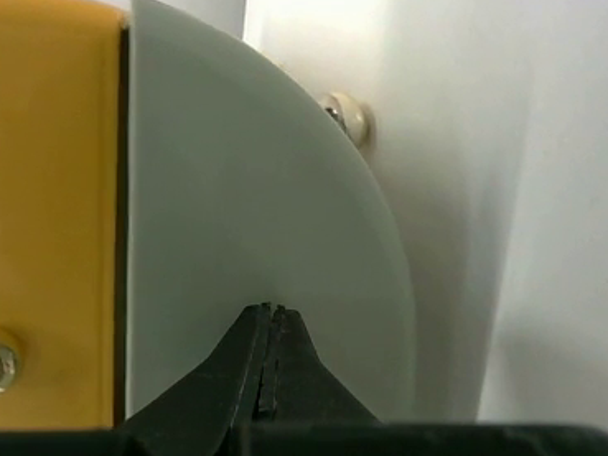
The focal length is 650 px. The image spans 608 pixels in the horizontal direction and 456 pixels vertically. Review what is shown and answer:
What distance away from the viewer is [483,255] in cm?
17.7

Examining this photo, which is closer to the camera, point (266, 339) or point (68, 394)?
point (266, 339)

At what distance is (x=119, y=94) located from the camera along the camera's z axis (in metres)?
0.19

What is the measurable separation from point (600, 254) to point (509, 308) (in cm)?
3.5

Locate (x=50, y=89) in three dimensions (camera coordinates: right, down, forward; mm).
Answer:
(-74, -40, 187)

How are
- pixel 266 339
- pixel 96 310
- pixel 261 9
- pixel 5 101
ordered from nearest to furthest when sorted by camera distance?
pixel 266 339, pixel 5 101, pixel 96 310, pixel 261 9

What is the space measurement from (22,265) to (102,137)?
4.9cm

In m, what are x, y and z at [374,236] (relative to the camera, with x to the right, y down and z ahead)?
(0.017, 0.002, 0.156)

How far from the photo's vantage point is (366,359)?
161mm

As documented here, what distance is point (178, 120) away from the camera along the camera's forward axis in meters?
0.14

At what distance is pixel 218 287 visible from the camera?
0.466 feet

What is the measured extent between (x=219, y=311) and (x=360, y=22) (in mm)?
160

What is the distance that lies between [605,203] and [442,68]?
80 mm

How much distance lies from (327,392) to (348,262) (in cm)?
6.3

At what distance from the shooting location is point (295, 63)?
13.63 inches

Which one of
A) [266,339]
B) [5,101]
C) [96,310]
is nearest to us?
[266,339]

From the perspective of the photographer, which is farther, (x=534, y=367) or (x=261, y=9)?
(x=261, y=9)

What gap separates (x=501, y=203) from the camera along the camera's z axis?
0.17 meters

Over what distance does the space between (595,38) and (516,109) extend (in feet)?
0.09

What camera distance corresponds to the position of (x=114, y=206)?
0.670ft

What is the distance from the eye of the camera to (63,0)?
0.19m

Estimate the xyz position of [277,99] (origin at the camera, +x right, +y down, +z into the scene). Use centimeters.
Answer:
(-0.6, -2.8, 14.3)

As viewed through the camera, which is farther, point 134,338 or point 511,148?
point 511,148
